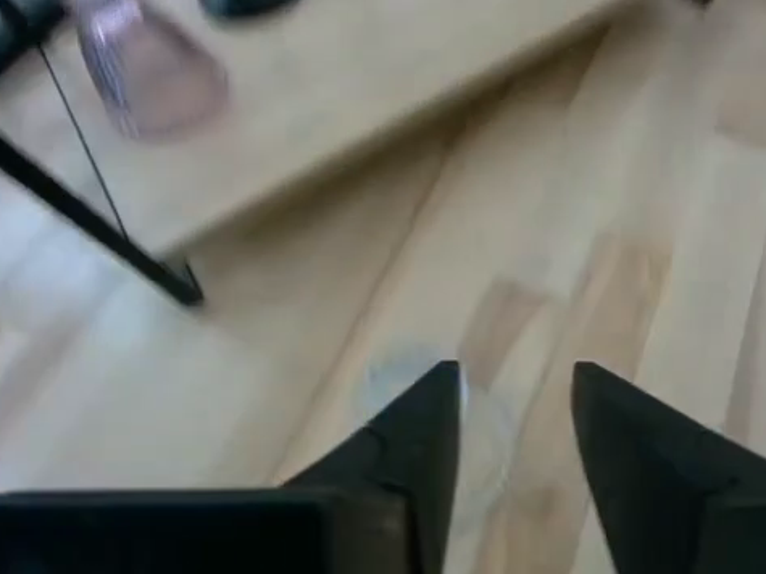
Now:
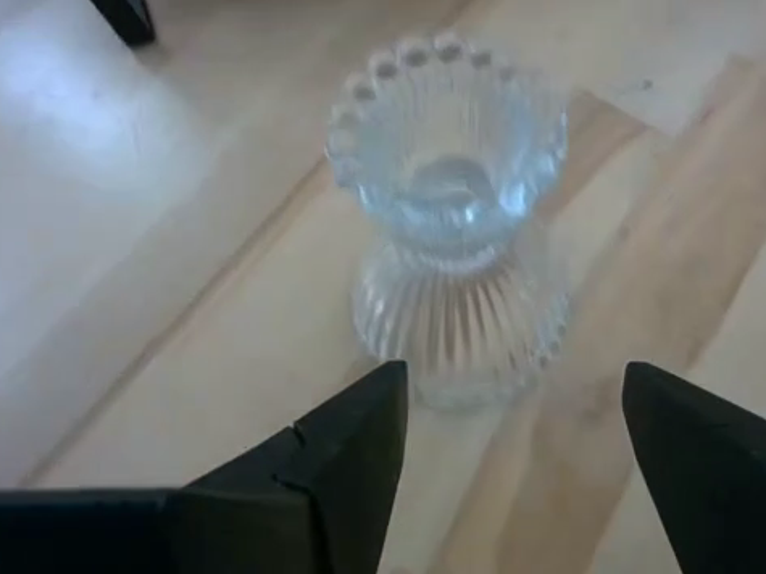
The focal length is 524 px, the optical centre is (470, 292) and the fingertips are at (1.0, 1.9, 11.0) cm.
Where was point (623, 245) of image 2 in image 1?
[544, 386]
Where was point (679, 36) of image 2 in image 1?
[559, 224]
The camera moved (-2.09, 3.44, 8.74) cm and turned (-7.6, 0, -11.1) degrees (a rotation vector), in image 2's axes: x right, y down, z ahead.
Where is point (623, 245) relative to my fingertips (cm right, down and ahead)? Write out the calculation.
Match in image 1: (544, 386)
Lens distortion: small
With the camera's turn undone = (544, 386) rotated by (7.6, 0, 11.1) degrees = (530, 328)
Parallax in x = 530 - 623 = -93 px
Pixels from centre = 530 - 470 = 60 px
Depth = (focal length * move right - pixels from centre * move ahead) / parallax = (524 * (-2.09) - 60 * 8.74) / (-93) = (-1095.16 - 524.4) / (-93) = -1619.56 / (-93) = 17.4 cm
Right of the camera = (x - centre x) * depth / focal length = (623 - 470) * 17.4 / 524 = 5.1 cm
Down from the camera = (y - centre y) * depth / focal length = (245 - 292) * 17.4 / 524 = -1.6 cm
From the fingertips = (right, down, depth) - fingertips = (5.1, -1.6, 17.4) - (1.0, 1.9, 11.0) = (4.1, -3.5, 6.4) cm
Between the fingers? no
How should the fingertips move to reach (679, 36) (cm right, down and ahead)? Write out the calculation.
Match in image 1: (559, 224)
Lens distortion: small
With the camera's turn undone = (559, 224) rotated by (7.6, 0, 11.1) degrees = (580, 171)
Parallax in y = 171 - 36 = 135 px
Pixels from centre = 171 - 292 = -121 px
Depth = (focal length * move down - pixels from centre * move ahead) / parallax = (524 * 3.44 - (-121) * 8.74) / 135 = (1802.56 - (-1057.54)) / 135 = 2860.1 / 135 = 21.2 cm
Right of the camera ≈ 8.6 cm
Down from the camera ≈ -10.5 cm
From the fingertips = (right, down, depth) - fingertips = (8.6, -10.5, 21.2) - (1.0, 1.9, 11.0) = (7.6, -12.4, 10.2) cm
Between the fingers? no
